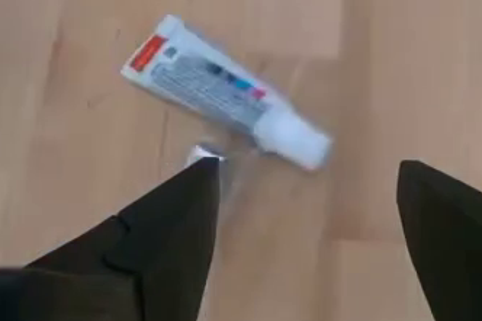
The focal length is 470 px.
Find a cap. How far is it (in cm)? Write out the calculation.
Pixel: (288, 137)
Endpoints: (259, 120), (327, 154)
Size in pixels = sqrt((327 - 259)**2 + (154 - 120)**2) = 76 px
Physical size ~ 3.0 cm
Depth = focal length * physical size / size in pixels = 470 * 3.0 / 76 = 18.6 cm
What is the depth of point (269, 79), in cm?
21.1
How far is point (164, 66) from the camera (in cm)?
21.0
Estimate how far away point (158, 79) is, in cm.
20.9
